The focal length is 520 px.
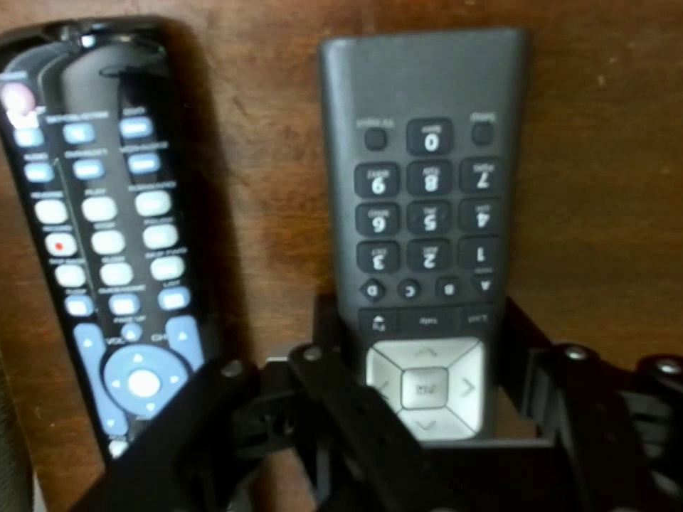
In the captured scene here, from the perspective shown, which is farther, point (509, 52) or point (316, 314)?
point (316, 314)

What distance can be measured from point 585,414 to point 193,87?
0.132 metres

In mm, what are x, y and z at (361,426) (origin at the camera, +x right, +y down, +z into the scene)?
(3, 30, 92)

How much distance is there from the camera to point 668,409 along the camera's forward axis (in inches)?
4.54

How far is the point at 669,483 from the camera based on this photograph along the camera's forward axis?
0.386 ft

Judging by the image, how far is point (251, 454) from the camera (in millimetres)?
116

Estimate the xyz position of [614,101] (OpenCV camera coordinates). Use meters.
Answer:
(0.080, -0.046, 0.157)

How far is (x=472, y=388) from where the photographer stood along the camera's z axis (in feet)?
0.480

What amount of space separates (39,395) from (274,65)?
0.493ft

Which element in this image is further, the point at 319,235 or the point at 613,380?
the point at 319,235

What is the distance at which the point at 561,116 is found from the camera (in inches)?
6.25

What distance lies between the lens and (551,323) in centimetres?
18.5

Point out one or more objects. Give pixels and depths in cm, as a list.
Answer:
- dark grey remote (430, 214): 13.0 cm
- glossy black remote (68, 214): 14.1 cm

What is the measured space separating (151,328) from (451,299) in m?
0.088

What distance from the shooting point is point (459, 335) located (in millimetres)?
141

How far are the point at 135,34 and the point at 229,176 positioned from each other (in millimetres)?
48

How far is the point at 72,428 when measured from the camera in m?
0.199

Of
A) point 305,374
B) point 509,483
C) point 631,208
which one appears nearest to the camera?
point 509,483
